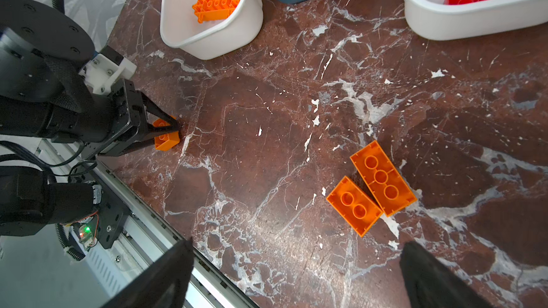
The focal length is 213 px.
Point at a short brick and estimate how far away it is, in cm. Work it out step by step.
Location: (354, 205)
Opposite edges: (343, 217), (366, 194)
Size in the image = √((366 - 343)² + (217 - 194)²) = 33 px
True size ≈ 3.2 cm
Depth = focal length · true size / size in the image = 213 · 3.2 / 33 = 20.7 cm
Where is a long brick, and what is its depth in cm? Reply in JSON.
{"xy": [382, 177], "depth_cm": 21.4}
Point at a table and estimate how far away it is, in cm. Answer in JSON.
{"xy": [261, 122], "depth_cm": 30.5}
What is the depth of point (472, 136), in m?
0.21
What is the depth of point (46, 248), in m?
0.44
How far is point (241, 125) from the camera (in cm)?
31.7
